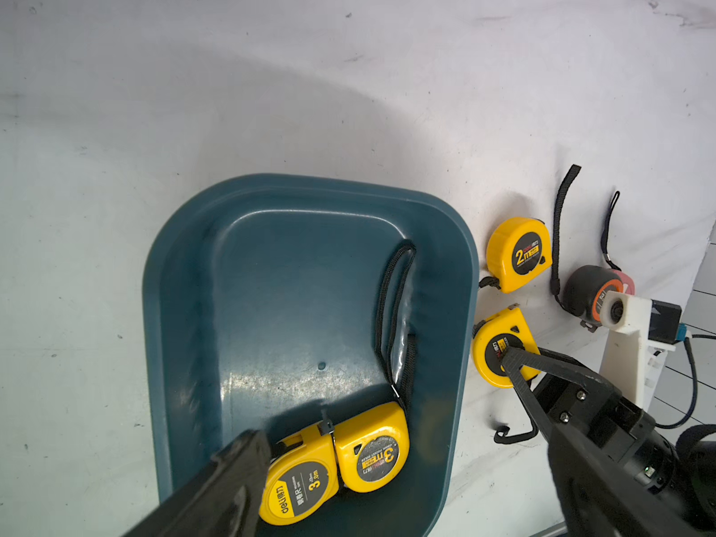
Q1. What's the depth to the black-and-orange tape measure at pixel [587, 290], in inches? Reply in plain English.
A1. The camera sees the black-and-orange tape measure at pixel [587, 290] at a depth of 11.0 inches.

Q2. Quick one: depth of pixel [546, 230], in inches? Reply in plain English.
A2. Pixel [546, 230] is at a depth of 9.5 inches.

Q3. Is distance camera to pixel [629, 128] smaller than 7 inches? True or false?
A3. False.

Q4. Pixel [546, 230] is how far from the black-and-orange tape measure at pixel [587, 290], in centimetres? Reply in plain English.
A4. The vector from the black-and-orange tape measure at pixel [587, 290] to pixel [546, 230] has a length of 9.5 centimetres.

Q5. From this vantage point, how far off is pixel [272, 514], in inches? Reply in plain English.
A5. Pixel [272, 514] has a depth from the camera of 8.1 inches.

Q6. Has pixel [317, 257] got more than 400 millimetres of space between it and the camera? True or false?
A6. False.

